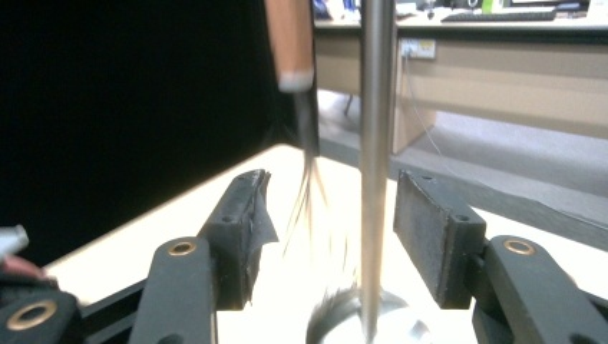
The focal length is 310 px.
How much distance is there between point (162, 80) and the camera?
117.3 centimetres

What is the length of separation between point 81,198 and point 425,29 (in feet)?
6.006

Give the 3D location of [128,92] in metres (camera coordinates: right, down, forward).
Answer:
(-0.618, -0.280, 1.094)

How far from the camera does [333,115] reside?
2.807 metres

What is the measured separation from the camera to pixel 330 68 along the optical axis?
2242 millimetres

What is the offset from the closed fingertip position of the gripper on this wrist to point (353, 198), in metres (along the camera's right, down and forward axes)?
(0.078, 0.040, 0.433)

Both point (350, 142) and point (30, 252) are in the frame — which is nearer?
point (30, 252)

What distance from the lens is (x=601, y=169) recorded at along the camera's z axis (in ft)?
6.569

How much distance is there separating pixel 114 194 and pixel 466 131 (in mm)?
2617

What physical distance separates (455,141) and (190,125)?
2.119 m

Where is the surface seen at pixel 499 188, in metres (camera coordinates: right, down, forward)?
(1.263, 0.108, 1.995)

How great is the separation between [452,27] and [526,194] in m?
1.124

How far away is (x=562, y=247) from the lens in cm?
41.7

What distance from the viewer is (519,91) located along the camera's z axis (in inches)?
65.31

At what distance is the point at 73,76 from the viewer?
964 millimetres

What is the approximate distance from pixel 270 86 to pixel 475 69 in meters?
1.162

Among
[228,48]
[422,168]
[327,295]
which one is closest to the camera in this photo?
[327,295]

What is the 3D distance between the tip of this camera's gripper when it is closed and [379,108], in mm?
96

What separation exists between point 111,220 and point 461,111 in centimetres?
190.8

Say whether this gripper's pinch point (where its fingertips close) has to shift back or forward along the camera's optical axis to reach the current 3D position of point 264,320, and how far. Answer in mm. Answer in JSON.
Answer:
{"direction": "forward", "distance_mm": 240}

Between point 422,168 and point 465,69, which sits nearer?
point 465,69

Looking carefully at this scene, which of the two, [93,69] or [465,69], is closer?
[93,69]

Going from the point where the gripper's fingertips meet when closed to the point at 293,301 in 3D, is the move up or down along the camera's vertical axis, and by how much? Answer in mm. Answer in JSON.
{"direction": "down", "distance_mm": 147}

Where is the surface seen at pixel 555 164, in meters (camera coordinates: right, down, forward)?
(1.745, -0.053, 2.140)

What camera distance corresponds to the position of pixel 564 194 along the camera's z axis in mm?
1904

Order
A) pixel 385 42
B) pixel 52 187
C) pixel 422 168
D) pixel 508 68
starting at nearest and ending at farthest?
1. pixel 385 42
2. pixel 52 187
3. pixel 508 68
4. pixel 422 168

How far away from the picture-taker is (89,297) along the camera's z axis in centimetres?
41.3
